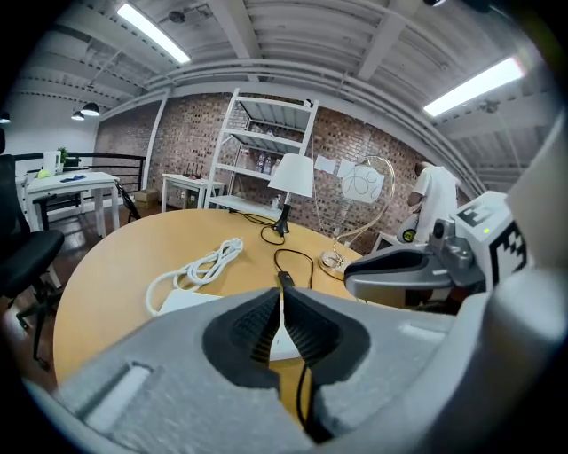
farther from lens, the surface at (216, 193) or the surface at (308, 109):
The surface at (216, 193).
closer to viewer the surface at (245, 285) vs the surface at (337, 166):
The surface at (245, 285).
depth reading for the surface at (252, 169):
199 centimetres.
